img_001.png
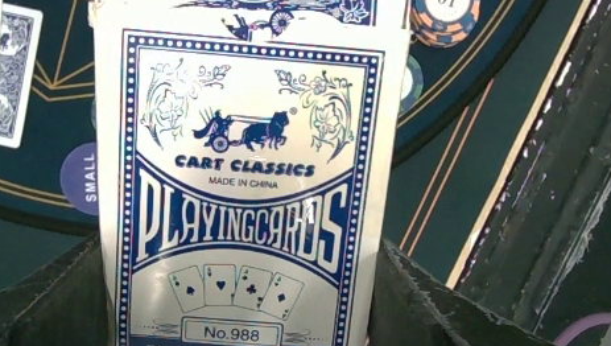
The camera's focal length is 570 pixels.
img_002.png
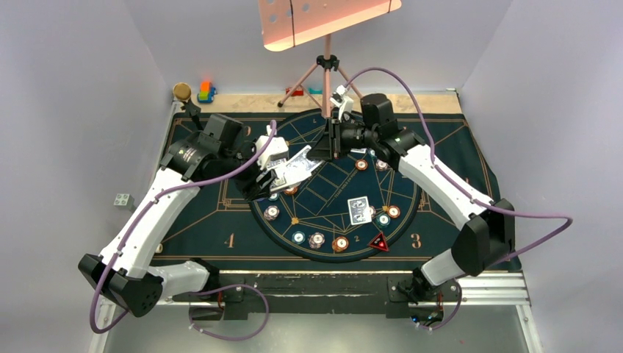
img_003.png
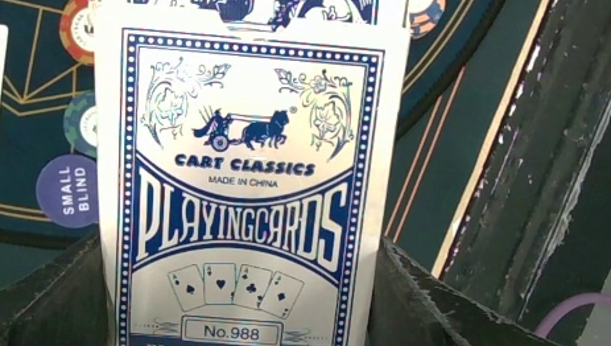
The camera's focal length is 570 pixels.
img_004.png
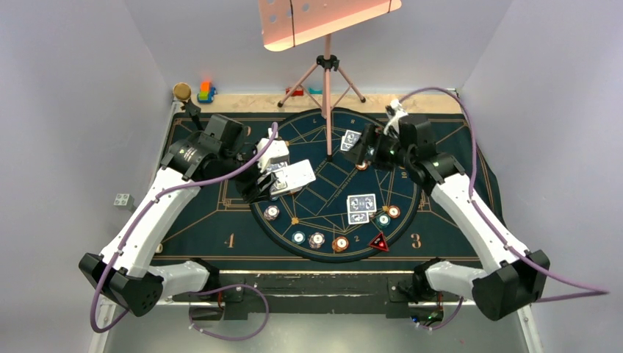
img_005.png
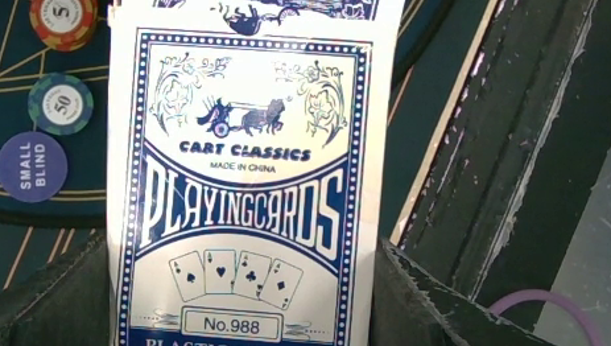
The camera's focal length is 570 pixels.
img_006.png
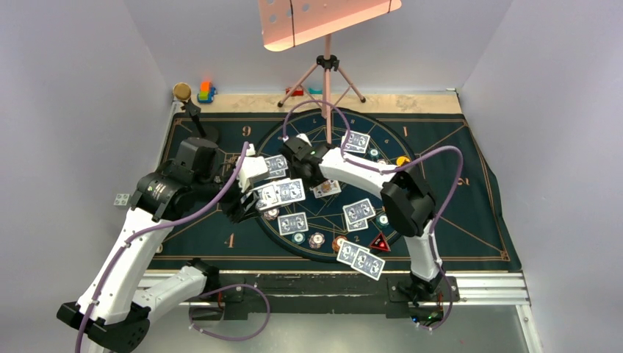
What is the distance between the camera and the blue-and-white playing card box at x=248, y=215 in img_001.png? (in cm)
12.4cm.
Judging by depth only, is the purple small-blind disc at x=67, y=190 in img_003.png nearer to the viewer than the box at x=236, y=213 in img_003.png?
No.
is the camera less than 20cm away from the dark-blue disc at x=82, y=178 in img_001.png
No.
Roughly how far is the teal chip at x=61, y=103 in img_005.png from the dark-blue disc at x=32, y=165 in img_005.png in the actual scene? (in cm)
4.6cm.
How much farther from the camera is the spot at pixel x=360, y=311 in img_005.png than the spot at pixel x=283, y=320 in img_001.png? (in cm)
4.0cm.
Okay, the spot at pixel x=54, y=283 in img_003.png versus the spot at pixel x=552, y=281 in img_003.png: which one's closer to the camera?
The spot at pixel x=54, y=283 in img_003.png.
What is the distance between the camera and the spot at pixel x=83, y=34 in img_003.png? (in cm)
32.1cm.
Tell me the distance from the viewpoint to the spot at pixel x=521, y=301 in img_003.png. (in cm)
40.7cm.
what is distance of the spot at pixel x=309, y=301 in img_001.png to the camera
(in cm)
13.0cm.
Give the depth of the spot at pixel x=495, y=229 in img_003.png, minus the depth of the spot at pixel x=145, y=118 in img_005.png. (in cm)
27.0cm.
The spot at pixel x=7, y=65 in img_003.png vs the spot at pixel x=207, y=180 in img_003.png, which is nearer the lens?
The spot at pixel x=207, y=180 in img_003.png.
